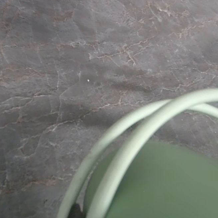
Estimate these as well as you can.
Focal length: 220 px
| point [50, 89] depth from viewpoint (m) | 0.160 |
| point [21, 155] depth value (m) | 0.135 |
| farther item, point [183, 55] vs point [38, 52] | point [183, 55] |
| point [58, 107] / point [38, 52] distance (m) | 0.044 |
